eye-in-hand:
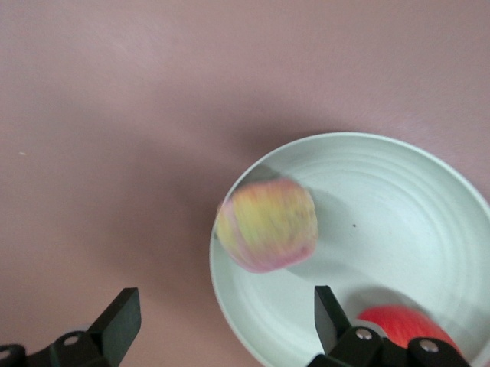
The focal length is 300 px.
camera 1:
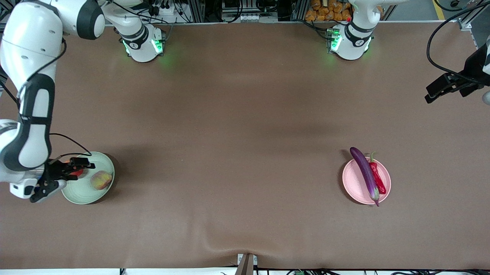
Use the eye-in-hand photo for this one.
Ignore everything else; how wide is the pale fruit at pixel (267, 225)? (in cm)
8 cm
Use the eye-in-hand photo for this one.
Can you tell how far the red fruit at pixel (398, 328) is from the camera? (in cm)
20 cm
